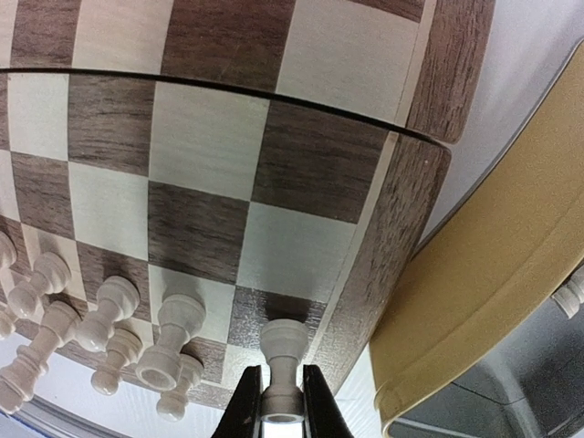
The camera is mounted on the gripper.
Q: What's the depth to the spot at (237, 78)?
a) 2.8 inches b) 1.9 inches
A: a) 2.8 inches
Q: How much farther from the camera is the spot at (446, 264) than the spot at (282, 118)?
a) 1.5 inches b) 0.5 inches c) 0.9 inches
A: c) 0.9 inches
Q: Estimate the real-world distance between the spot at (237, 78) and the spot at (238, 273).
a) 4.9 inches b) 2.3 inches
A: b) 2.3 inches
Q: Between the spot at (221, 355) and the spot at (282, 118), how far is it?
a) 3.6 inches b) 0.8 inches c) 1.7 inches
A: a) 3.6 inches
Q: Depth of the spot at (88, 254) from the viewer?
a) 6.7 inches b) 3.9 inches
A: b) 3.9 inches
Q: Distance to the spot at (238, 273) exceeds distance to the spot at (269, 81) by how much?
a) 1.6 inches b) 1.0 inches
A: b) 1.0 inches
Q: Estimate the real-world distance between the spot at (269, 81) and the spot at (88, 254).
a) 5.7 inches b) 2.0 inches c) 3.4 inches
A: c) 3.4 inches
